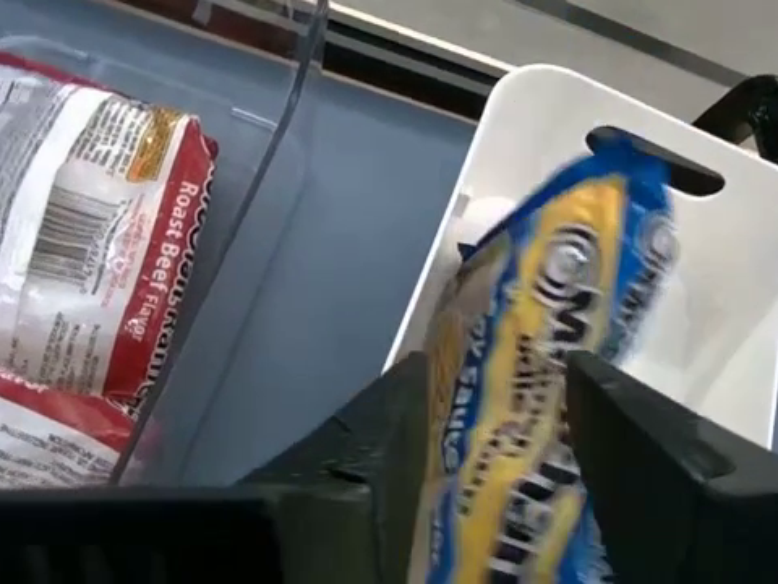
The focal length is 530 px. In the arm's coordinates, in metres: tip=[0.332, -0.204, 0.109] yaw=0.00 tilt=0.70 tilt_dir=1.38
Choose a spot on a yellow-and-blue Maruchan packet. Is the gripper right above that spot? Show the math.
Yellow-and-blue Maruchan packet: pixel (545, 351)
Where the gripper would land: (507, 383)
Error right in the picture ~ 0.008 m
Error up in the picture ~ 0.006 m
Picture right, in the arm's axes = (cos(yaw), sin(yaw)) = (cos(0.00), sin(0.00)) = (1.000, 0.000)
Picture up, in the arm's axes = (-sin(yaw), cos(yaw)) = (0.000, 1.000)
Move = error right * picture right + error up * picture up = 0.008 * (1.000, 0.000) + 0.006 * (0.000, 1.000) = (0.008, 0.006) m
Target = tip + move = (0.332, -0.204) + (0.008, 0.006) = (0.340, -0.198) m
Distance to move = sqrt(0.008**2 + 0.006**2) = 0.010 m
Lined up (within 0.02 m)? 0.010 < 0.02, so yes
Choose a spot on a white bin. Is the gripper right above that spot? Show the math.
White bin: pixel (756, 278)
Where the gripper would land: (507, 383)
Error right in the picture ~ 0.116 m
Error up in the picture ~ 0.052 m
Picture right, in the arm's axes = (cos(yaw), sin(yaw)) = (cos(0.00), sin(0.00)) = (1.000, 0.000)
Picture up, in the arm's axes = (-sin(yaw), cos(yaw)) = (0.000, 1.000)
Move = error right * picture right + error up * picture up = 0.116 * (1.000, 0.000) + 0.052 * (0.000, 1.000) = (0.116, 0.052) m
Target = tip + move = (0.332, -0.204) + (0.116, 0.052) = (0.448, -0.152) m
Distance to move = sqrt(0.116**2 + 0.052**2) = 0.127 m
Lined up (within 0.02 m)? 0.127 >= 0.02, so no
